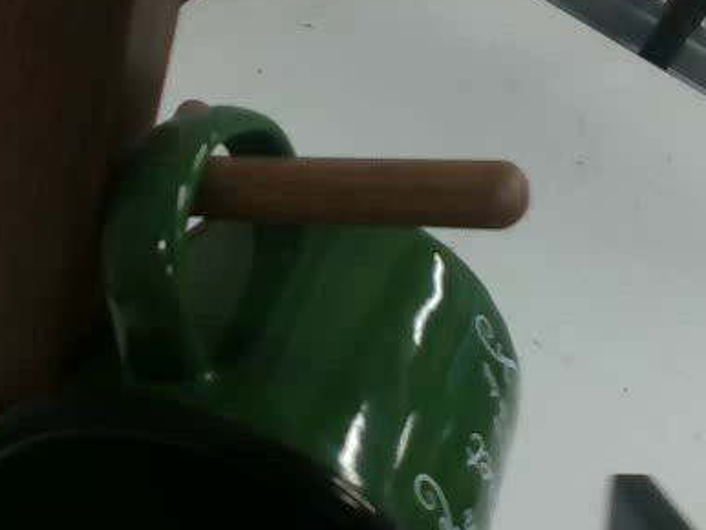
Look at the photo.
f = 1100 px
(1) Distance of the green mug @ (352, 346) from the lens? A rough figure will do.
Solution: 175 millimetres
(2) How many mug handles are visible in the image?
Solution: One handle
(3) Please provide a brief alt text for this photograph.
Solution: A glossy green mug with pale lettering hangs by its handle on a brown peg above a white surface.
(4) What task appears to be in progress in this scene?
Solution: Hanging or removing a mug
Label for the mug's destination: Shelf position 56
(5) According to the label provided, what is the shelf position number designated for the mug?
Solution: Shelf position 56
